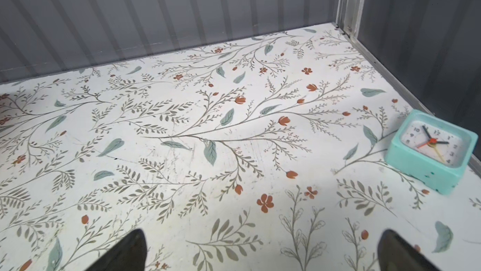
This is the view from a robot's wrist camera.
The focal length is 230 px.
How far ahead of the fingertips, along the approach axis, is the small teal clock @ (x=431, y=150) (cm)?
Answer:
12.7
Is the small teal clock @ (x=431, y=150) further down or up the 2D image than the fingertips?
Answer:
up
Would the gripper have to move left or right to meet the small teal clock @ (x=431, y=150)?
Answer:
right
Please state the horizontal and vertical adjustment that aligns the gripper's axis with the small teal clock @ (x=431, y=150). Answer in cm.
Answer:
16.1 right, 4.6 down
